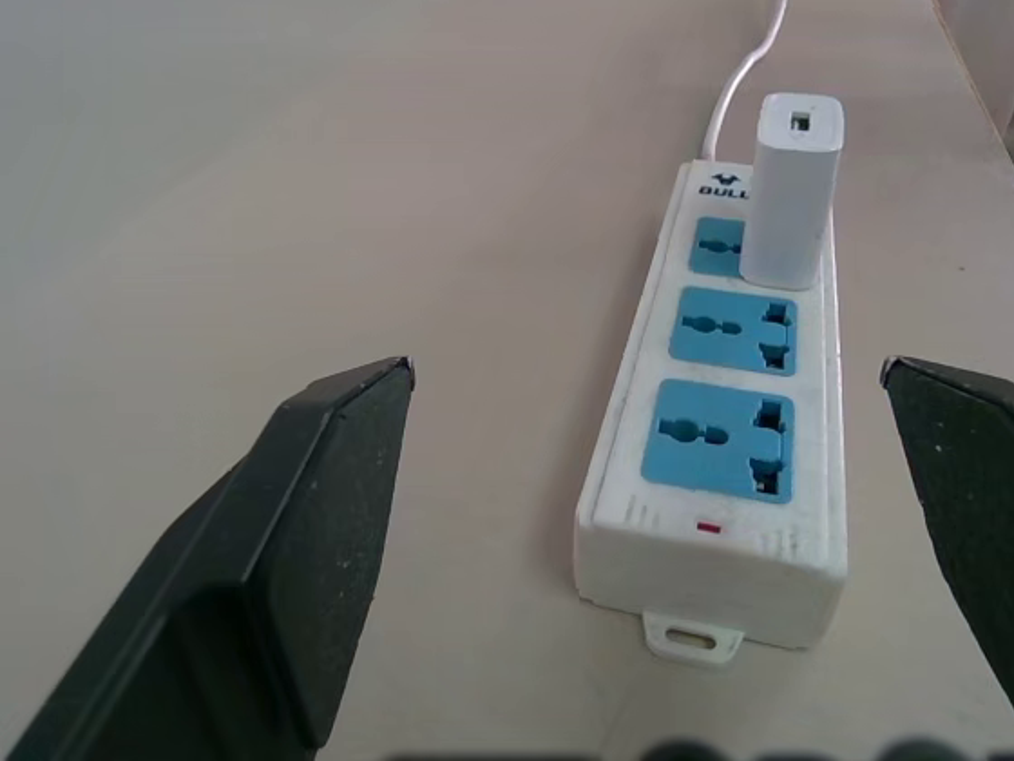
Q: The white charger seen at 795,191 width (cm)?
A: 2.2 centimetres
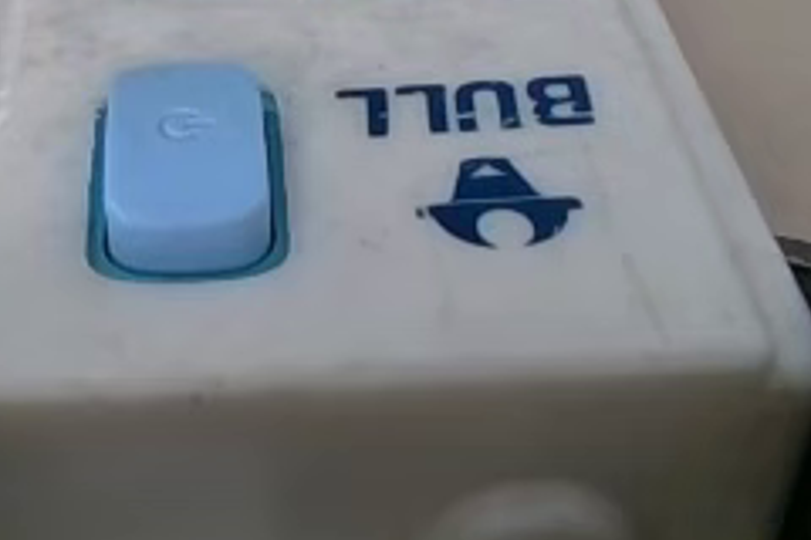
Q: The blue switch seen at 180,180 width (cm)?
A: 1.2 centimetres
